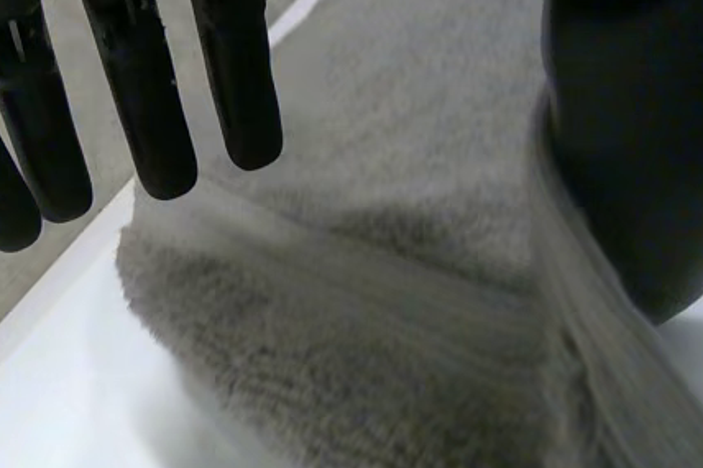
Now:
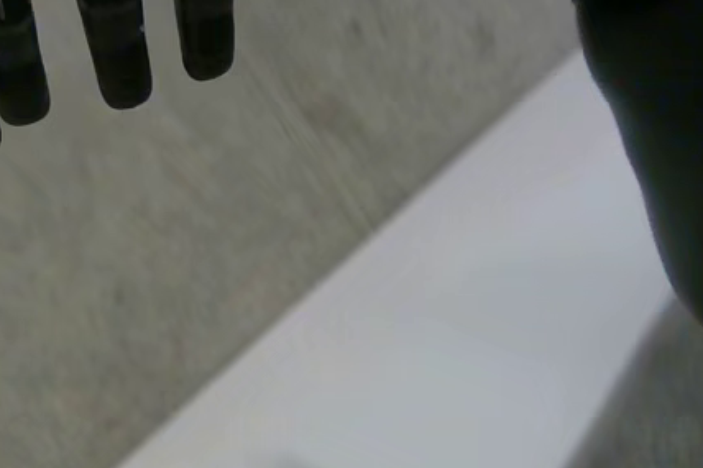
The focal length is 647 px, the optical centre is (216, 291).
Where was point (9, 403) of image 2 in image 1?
out of view
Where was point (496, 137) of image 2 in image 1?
out of view
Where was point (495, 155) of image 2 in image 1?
out of view
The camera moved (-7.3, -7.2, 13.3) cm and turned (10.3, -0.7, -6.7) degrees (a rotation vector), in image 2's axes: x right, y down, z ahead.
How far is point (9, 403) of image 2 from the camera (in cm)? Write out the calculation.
Same point in image 1: out of view, so can't triangulate
Estimated depth ≈ 47.2 cm
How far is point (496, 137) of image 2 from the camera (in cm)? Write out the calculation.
Same point in image 1: out of view, so can't triangulate
Estimated depth ≈ 57.9 cm
